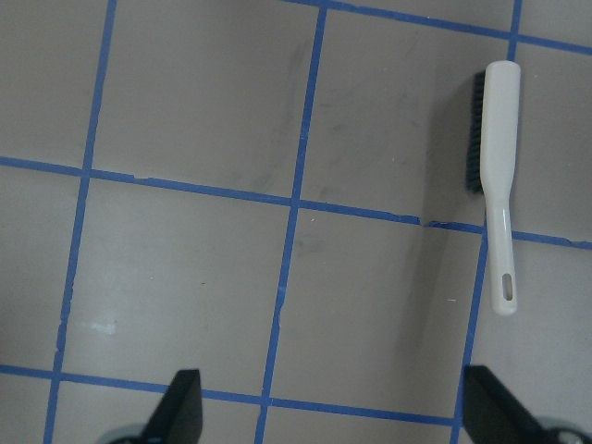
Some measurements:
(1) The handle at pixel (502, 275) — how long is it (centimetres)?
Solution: Around 12.4 cm long.
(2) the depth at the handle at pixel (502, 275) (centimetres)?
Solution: 45.3 cm.
